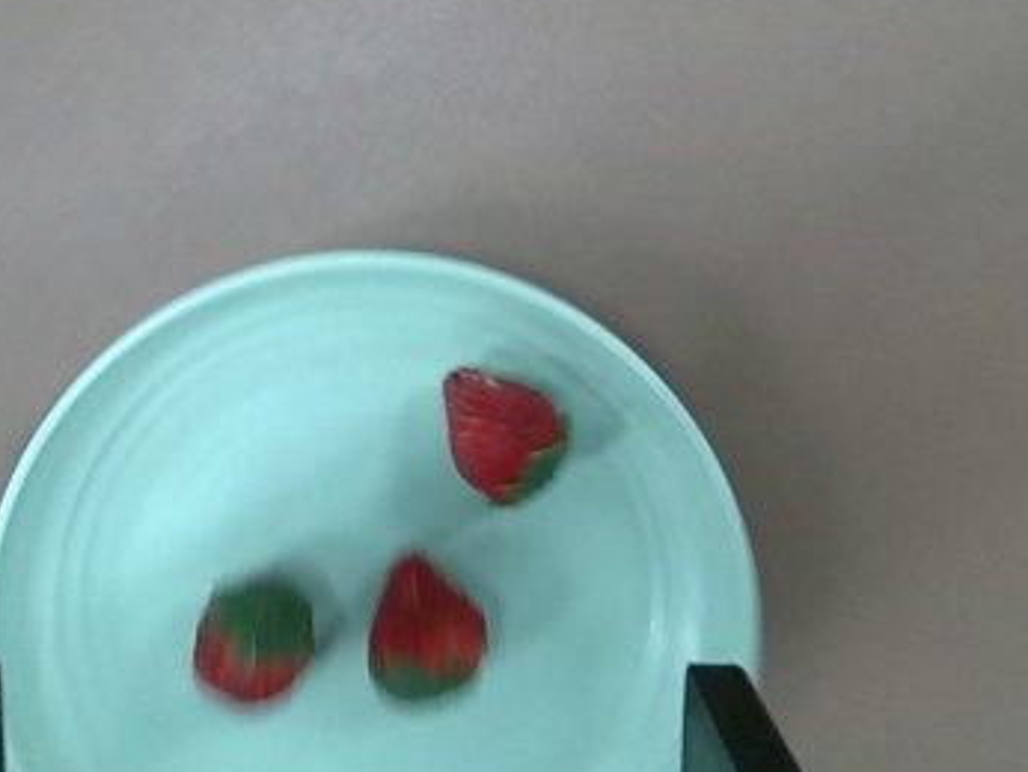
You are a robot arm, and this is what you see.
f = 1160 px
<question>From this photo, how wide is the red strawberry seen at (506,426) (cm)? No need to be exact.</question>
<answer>3 centimeters</answer>
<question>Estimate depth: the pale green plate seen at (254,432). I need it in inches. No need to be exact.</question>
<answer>12 inches</answer>
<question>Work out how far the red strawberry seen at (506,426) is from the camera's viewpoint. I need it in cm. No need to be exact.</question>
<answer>29 centimeters</answer>
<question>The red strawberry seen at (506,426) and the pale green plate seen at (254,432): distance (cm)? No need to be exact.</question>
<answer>7 centimeters</answer>
